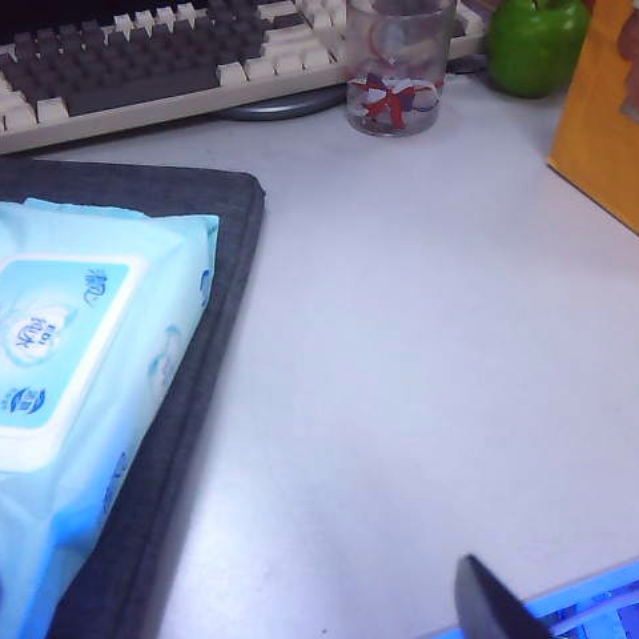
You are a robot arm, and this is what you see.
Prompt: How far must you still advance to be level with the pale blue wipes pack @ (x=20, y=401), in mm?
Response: 112 mm

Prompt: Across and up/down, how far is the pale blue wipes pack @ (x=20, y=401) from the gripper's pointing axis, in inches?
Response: left 3.4 in; down 2.1 in

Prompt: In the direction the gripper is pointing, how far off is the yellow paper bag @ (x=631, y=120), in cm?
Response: 30.1 cm

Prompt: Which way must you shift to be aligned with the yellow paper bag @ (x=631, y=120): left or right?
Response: right

